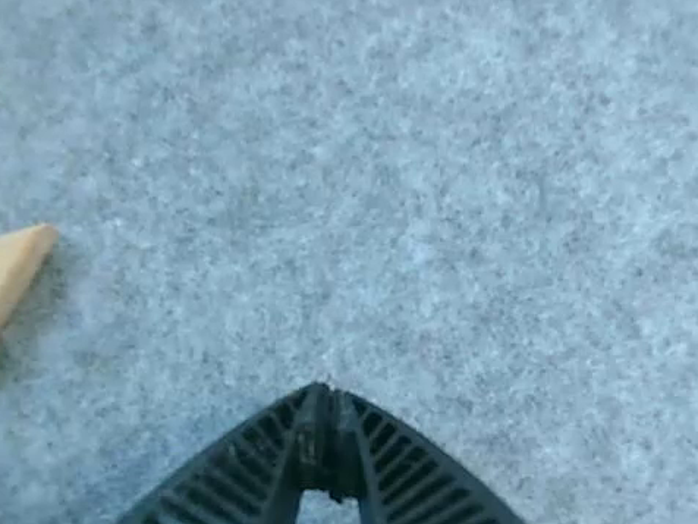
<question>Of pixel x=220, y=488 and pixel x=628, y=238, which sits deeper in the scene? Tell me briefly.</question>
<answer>Farther: pixel x=628, y=238</answer>
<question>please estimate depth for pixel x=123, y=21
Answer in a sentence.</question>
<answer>I'd say 153mm.</answer>
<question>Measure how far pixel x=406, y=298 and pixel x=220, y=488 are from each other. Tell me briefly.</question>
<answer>Looks like 60mm.</answer>
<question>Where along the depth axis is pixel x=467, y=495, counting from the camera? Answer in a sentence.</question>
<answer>It's roughly 94mm from the lens.</answer>
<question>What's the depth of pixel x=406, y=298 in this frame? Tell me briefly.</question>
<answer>Estimated at 141mm.</answer>
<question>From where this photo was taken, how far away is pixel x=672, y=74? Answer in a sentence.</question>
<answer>Pixel x=672, y=74 sits about 151mm away.</answer>
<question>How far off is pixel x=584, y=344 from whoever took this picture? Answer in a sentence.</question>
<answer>I'd say 140mm.</answer>
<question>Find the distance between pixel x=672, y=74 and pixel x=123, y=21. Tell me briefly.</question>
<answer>Straight line: 125mm.</answer>
